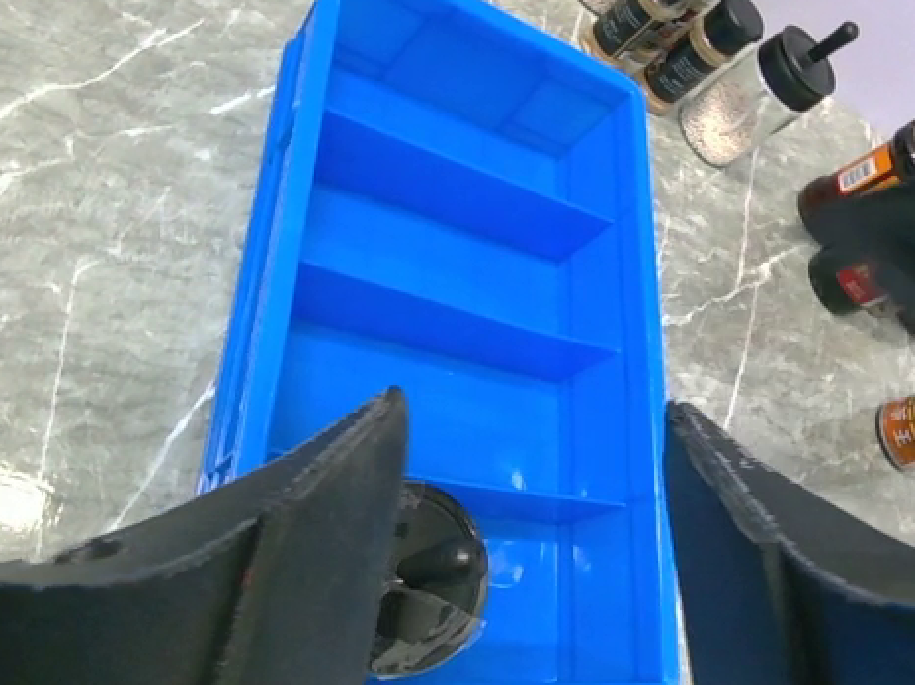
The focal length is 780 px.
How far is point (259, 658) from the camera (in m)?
0.081
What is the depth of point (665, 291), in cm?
55.5
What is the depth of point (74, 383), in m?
0.315
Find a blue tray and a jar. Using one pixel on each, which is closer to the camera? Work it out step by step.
Blue tray: at (451, 233), depth ≈ 45.1 cm
Jar: at (767, 91), depth ≈ 58.2 cm
Comparison: 45.1 < 58.2
Answer: blue tray
